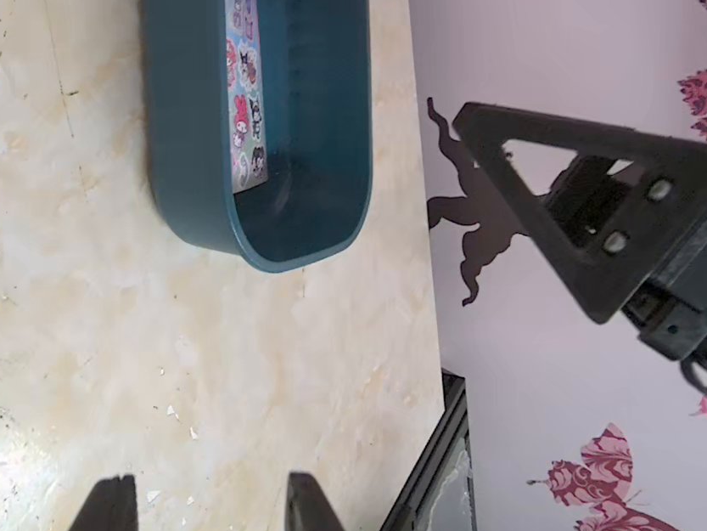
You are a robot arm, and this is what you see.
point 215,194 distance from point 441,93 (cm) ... 52.4
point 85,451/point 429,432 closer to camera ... point 85,451
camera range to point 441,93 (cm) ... 72.9
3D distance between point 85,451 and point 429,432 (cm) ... 53.3
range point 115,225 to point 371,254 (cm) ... 32.9
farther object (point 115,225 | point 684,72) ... point 684,72
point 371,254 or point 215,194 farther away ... point 371,254
